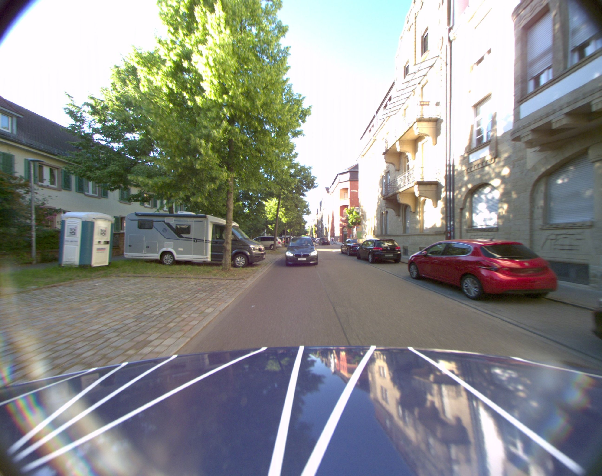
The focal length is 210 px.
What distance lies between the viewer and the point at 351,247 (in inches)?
673

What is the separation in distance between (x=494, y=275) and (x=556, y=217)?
408 centimetres

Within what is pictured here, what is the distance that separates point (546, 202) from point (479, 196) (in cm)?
316

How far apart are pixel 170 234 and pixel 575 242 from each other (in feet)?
48.5

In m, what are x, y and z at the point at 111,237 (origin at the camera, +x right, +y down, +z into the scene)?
(-8.23, -0.12, 9.10)

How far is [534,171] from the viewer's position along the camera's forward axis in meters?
6.74

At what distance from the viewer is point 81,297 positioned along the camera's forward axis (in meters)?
5.50

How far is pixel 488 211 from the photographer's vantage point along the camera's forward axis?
9142 mm

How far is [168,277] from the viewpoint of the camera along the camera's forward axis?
26.4 ft

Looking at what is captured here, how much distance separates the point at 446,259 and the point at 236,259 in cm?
858

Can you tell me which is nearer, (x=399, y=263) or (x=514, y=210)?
(x=514, y=210)

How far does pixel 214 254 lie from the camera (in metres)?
10.4

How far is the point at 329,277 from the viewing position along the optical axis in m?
8.70

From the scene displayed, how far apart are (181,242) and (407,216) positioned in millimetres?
14662

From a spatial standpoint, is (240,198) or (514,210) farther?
(240,198)

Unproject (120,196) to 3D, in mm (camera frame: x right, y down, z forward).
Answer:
(-16177, -3938, 18843)

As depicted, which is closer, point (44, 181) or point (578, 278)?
point (578, 278)

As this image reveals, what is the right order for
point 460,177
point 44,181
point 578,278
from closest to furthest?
point 578,278 → point 460,177 → point 44,181

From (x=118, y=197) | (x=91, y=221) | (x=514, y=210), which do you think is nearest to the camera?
(x=514, y=210)

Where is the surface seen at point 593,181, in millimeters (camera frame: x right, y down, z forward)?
(7732, -1564, 5603)

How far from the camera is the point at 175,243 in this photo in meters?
10.4

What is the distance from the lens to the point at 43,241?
1024 cm

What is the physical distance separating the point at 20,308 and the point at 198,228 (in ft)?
20.0
